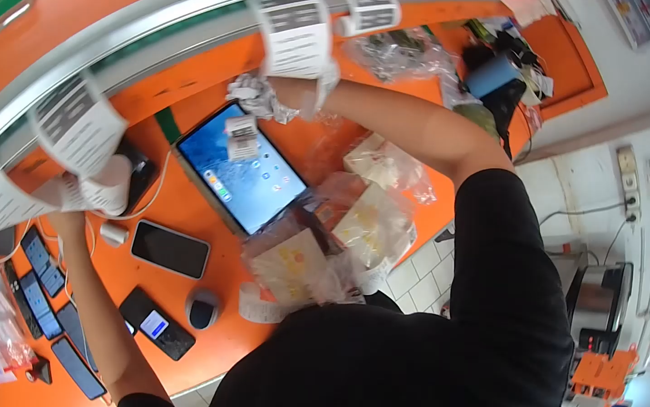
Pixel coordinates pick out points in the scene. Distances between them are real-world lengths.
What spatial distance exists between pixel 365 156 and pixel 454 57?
17.99 inches

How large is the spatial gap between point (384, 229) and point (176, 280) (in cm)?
40.5

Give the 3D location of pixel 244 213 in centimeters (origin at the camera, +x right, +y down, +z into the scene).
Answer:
(-15.7, 2.0, 52.9)

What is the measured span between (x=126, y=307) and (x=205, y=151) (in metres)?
0.364

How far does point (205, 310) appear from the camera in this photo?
17.44 inches

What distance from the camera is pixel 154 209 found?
47.7cm

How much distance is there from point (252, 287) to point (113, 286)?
0.972ft

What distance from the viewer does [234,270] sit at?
0.522 m

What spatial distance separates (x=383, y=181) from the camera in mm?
570

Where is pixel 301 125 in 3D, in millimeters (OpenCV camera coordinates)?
(-49, -170, 592)

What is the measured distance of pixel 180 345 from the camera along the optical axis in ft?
1.479

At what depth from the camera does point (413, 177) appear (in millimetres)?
604

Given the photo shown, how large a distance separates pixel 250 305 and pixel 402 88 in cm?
63.2

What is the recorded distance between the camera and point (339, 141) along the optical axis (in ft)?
1.948

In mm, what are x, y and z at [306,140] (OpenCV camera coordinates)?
(-38, -136, 594)

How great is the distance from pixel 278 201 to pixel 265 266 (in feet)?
0.519

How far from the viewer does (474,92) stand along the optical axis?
748 millimetres

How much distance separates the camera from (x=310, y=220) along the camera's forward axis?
47.4 centimetres
